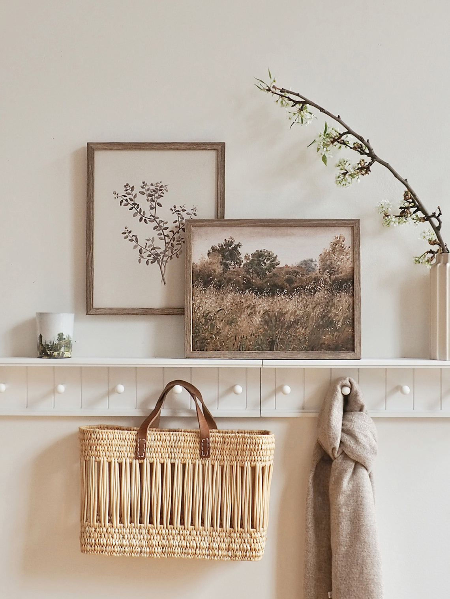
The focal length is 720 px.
What's the actual width across the woven straw basket bag?
A) 2 feet B) 1 foot
B

How much is the width of the wooden frame of landscape painting at (272, 289)?
A) 1 foot B) 2 feet
A

